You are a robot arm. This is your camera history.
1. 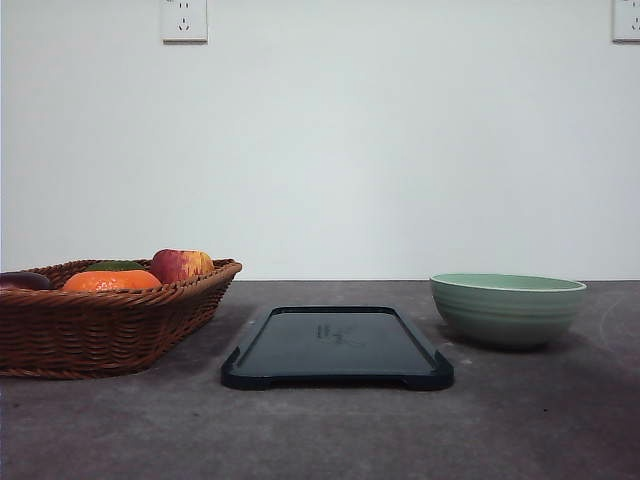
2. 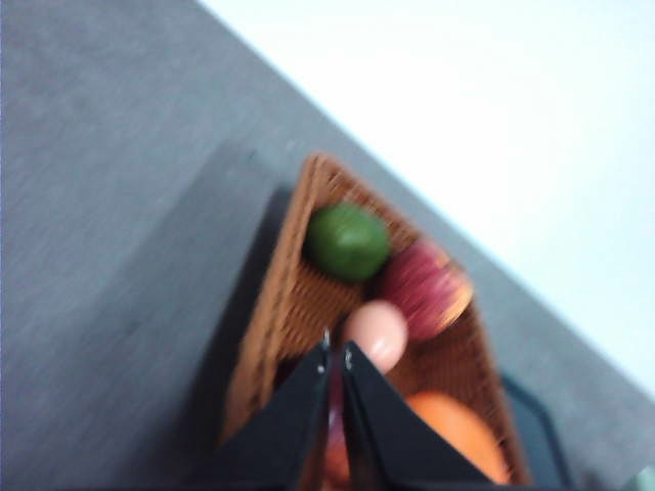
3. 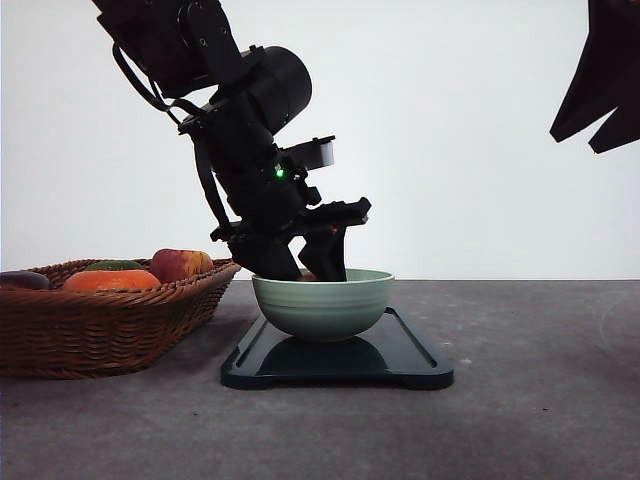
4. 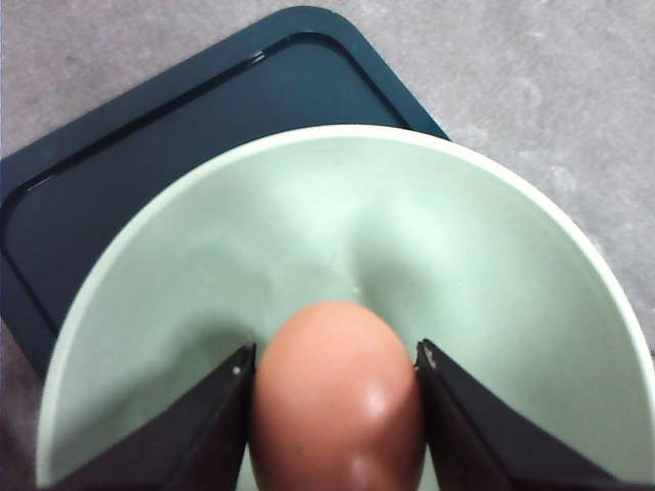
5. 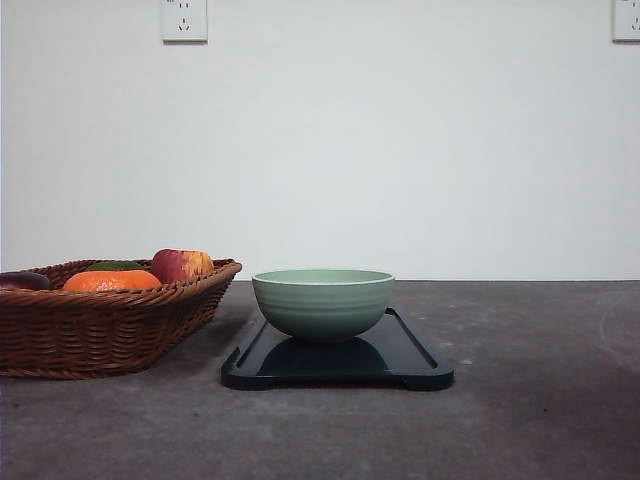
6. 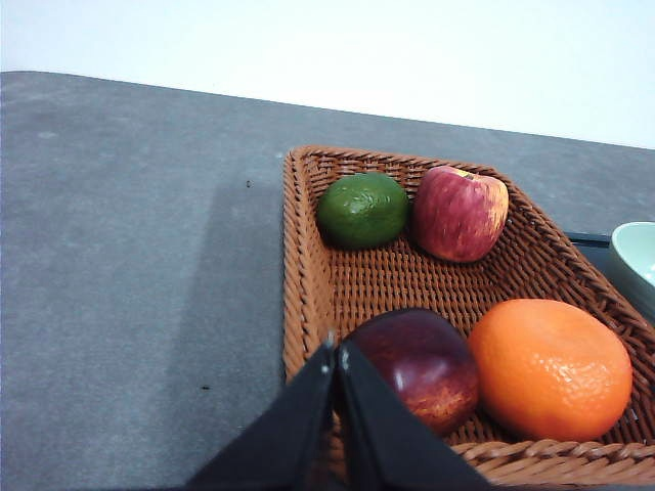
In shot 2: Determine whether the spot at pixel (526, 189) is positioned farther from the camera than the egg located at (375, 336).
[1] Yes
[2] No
1
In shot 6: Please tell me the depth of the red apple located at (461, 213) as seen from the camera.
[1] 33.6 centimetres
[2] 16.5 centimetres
1
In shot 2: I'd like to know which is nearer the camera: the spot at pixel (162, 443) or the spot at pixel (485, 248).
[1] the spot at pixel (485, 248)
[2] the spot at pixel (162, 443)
2
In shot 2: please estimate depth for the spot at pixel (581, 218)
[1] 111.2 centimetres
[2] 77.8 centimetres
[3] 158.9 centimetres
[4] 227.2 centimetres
2
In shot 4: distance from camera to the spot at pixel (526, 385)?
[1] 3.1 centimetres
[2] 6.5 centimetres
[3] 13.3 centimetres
3
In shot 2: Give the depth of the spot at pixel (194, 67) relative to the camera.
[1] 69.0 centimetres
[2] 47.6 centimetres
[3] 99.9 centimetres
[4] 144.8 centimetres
2
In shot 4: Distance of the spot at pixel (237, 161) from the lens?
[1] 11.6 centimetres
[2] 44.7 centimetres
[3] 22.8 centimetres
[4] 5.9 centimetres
1
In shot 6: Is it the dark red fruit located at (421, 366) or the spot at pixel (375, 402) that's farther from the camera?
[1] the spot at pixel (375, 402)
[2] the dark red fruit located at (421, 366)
2
